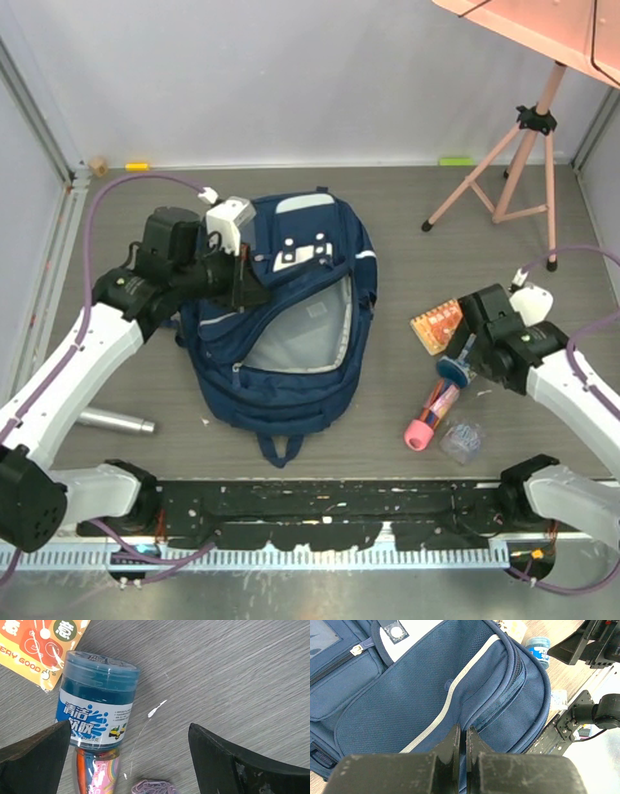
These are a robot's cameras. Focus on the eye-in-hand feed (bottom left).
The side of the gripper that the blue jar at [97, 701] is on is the left.
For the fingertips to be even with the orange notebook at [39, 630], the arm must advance 9.8 centimeters.
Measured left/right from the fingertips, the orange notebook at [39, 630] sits 8.6 centimeters left.
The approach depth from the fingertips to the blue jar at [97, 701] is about 2.2 centimeters.
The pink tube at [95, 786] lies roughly 8.8 centimeters from the fingertips.
